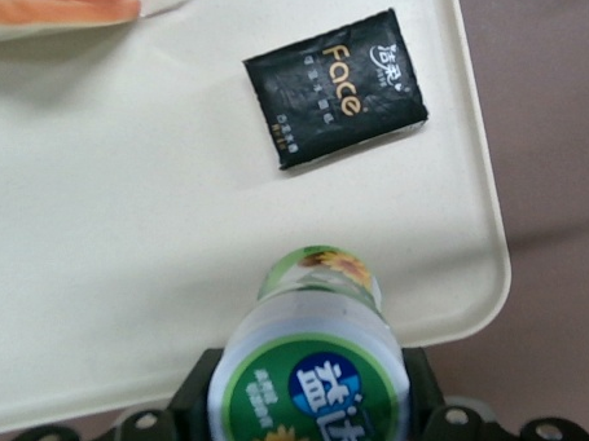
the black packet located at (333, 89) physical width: 7 centimeters
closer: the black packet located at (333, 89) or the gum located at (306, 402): The gum
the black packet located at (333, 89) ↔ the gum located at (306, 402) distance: 14 centimeters
